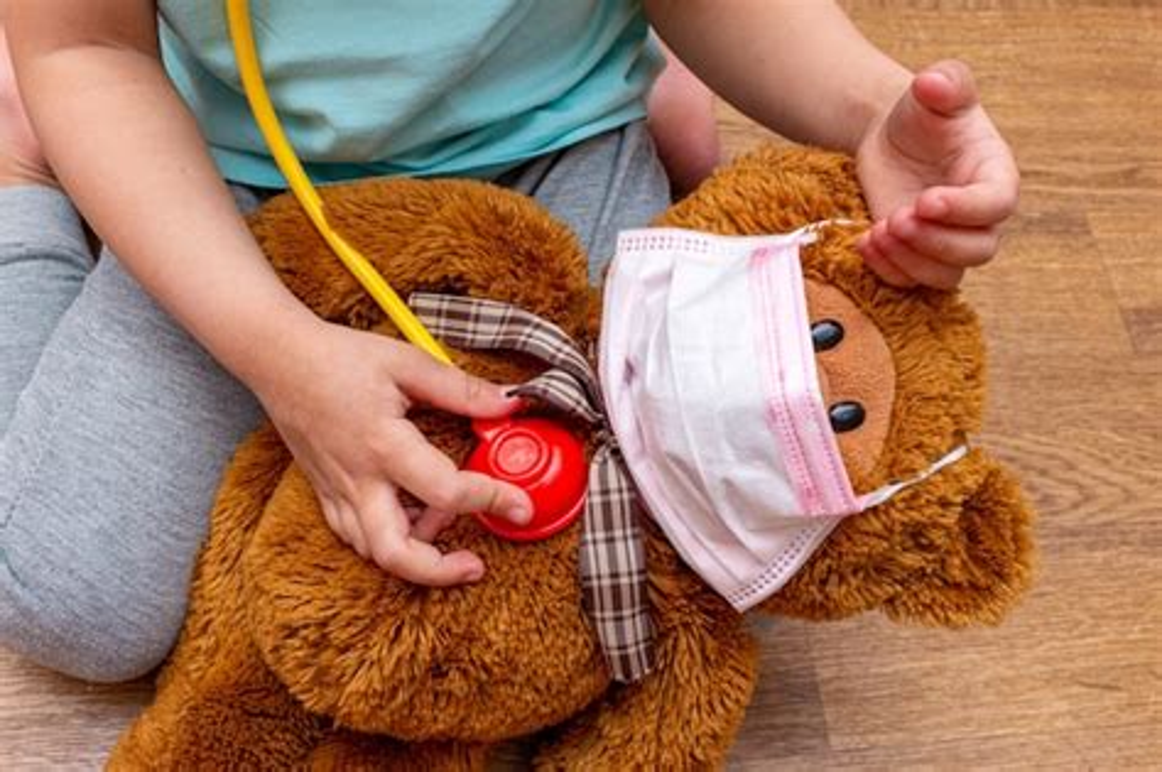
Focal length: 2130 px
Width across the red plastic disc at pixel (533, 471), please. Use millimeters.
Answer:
~46 millimeters
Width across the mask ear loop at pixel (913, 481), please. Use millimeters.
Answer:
~3 millimeters
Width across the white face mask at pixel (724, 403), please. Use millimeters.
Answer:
~133 millimeters
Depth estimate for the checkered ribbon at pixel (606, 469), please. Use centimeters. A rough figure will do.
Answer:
~79 centimeters
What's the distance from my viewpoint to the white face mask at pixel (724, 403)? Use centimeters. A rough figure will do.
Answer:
~76 centimeters
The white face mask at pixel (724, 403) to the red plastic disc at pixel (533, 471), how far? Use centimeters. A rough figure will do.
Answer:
~8 centimeters
